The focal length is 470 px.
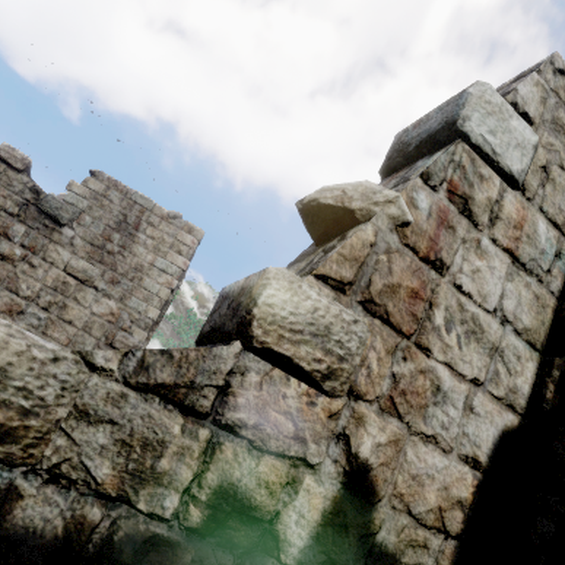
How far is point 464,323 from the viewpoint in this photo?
9.78 ft

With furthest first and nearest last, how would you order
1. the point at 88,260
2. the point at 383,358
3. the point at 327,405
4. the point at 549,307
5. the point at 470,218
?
the point at 88,260 > the point at 549,307 > the point at 470,218 > the point at 383,358 > the point at 327,405

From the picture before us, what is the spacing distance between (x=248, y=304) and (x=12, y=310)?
9390 millimetres

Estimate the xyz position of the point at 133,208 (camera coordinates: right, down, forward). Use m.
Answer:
(-5.12, -2.49, 16.49)

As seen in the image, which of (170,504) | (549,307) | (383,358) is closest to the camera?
(170,504)

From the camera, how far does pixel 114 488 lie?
1842mm

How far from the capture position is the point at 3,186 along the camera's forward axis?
34.0 feet

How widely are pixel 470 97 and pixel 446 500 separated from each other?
8.54ft

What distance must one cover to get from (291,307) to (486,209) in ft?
5.58

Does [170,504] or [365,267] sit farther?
[365,267]

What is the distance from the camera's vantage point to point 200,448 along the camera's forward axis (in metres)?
2.04

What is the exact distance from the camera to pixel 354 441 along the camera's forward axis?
244 centimetres

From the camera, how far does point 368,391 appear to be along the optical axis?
2.54 meters

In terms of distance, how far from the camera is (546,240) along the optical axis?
351cm

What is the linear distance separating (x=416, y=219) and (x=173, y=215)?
14729 millimetres

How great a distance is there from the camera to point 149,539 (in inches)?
73.3

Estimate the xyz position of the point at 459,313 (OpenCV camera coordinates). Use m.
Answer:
(1.11, 0.20, 2.97)

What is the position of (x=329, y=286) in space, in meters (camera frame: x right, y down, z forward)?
(0.25, 0.03, 2.54)

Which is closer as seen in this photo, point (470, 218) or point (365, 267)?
point (365, 267)

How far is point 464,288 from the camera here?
119 inches

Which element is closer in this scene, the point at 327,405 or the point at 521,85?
the point at 327,405

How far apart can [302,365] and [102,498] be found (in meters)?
1.10

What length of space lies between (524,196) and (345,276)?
1717 millimetres
